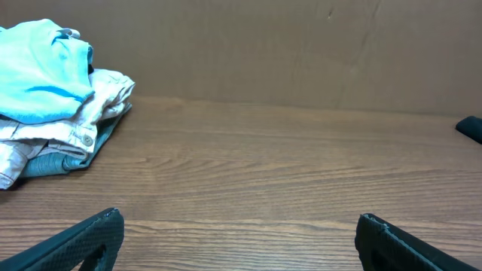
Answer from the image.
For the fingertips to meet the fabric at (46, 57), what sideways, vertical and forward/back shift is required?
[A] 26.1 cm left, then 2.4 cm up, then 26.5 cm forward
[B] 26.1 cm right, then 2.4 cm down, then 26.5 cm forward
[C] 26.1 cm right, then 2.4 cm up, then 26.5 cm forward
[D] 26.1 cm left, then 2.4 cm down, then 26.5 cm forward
A
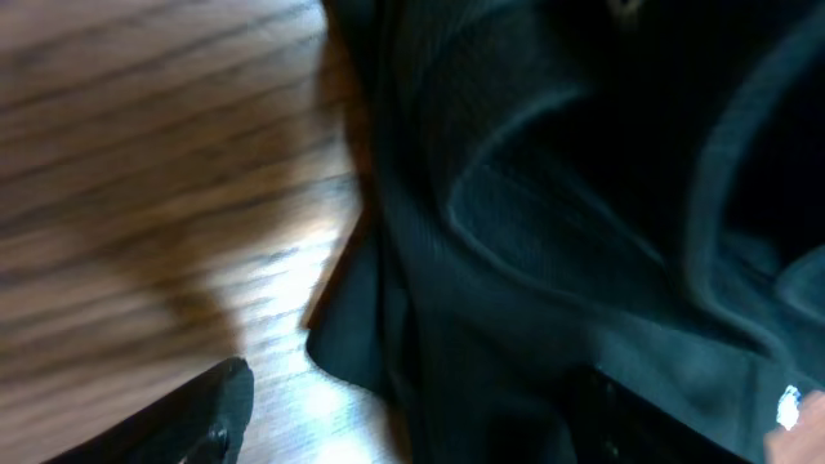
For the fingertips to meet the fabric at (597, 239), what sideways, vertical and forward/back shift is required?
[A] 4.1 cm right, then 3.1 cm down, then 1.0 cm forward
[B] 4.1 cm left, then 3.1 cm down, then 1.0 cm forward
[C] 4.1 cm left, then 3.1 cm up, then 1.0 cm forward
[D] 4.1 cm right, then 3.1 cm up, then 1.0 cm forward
D
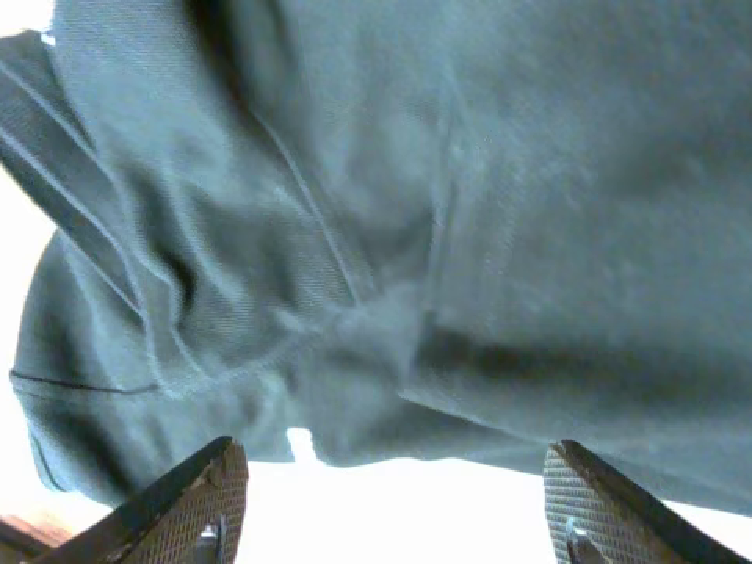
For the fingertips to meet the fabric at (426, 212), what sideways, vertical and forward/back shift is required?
1.1 cm right, then 2.0 cm up, then 9.6 cm forward.
